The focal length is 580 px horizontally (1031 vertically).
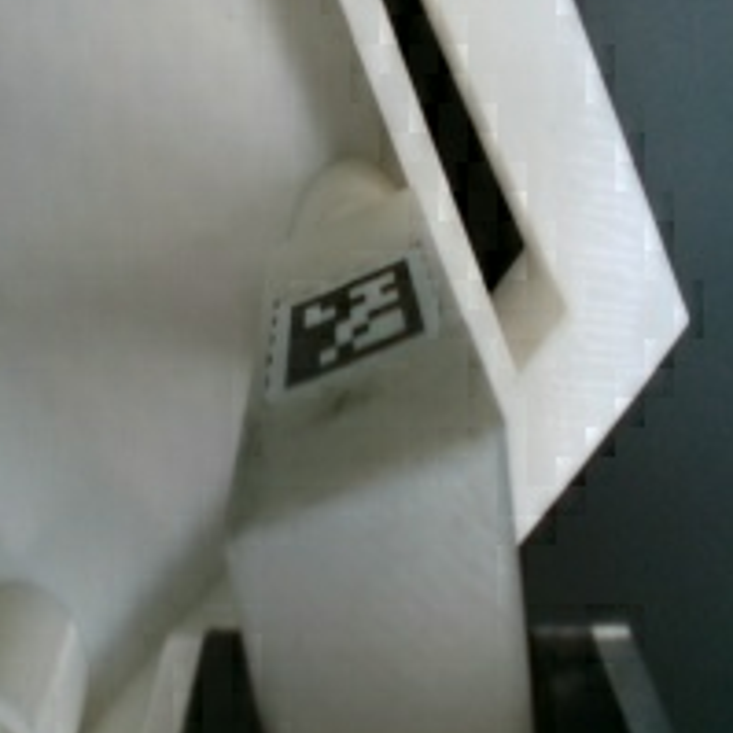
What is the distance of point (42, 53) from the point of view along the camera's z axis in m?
0.129

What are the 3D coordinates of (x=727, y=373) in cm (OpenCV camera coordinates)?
(9.9, 0.1, 16.2)

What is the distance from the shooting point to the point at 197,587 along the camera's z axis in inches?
5.79

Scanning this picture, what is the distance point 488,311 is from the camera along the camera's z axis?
4.68 inches

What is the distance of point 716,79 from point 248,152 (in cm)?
11.5

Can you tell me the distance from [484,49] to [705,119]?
0.071m

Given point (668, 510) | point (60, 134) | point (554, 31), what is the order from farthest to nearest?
1. point (668, 510)
2. point (60, 134)
3. point (554, 31)

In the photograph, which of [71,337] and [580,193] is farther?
[71,337]

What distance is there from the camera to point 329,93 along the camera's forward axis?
134 millimetres

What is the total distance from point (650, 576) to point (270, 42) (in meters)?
0.137

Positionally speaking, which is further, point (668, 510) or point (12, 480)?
point (668, 510)

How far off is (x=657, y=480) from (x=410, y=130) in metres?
0.102

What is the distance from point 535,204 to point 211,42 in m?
0.074

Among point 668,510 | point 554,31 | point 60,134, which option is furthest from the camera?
point 668,510

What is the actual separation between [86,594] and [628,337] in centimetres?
13.5

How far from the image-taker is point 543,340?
12.5 centimetres

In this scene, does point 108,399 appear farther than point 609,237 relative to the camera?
Yes

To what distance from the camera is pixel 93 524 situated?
0.450 ft

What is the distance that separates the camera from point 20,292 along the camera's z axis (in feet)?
0.460

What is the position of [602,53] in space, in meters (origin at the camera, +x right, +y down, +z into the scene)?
(0.057, -0.042, 0.141)

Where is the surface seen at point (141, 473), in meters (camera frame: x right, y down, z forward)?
(-0.054, 0.014, 0.138)

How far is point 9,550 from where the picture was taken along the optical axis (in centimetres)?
15.4

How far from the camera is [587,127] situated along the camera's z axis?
11.6 cm
